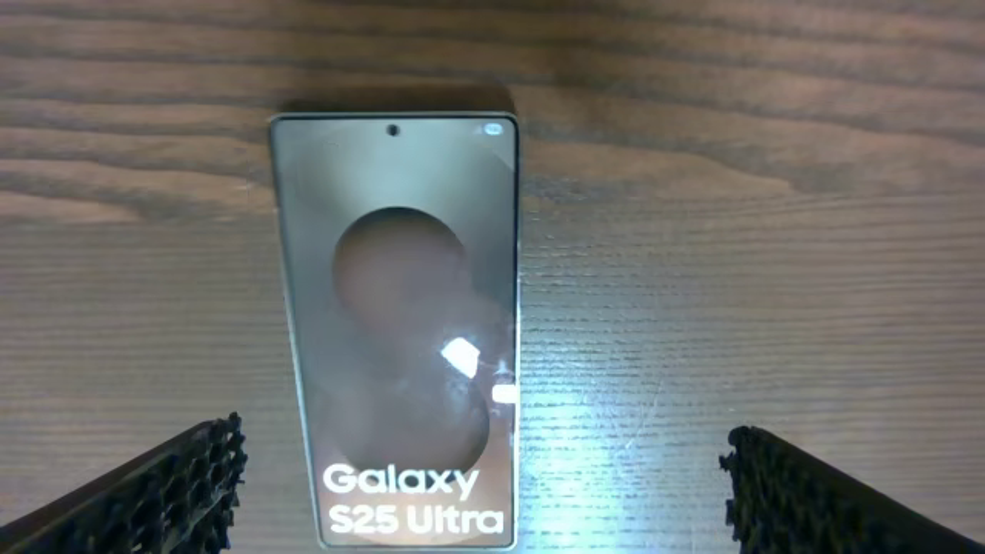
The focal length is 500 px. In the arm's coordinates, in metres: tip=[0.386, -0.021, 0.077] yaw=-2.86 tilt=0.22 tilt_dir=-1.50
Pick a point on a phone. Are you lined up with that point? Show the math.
Phone: at (397, 182)
Where the gripper would land: (483, 323)
Gap right in the picture ~ -0.027 m
Gap up in the picture ~ 0.047 m
Picture right, in the arm's axes = (cos(yaw), sin(yaw)) = (cos(-2.86), sin(-2.86)) = (-0.961, -0.278)
Picture up, in the arm's axes = (-sin(yaw), cos(yaw)) = (0.278, -0.961)
Move = gap right * picture right + gap up * picture up = -0.027 * (-0.961, -0.278) + 0.047 * (0.278, -0.961) = (0.039, -0.038) m
Target = tip + move = (0.386, -0.021) + (0.039, -0.038) = (0.425, -0.059) m
Length of the move = sqrt(0.039**2 + (-0.038)**2) = 0.054 m
Lined up (within 0.02 m)? 0.054 >= 0.02, so no
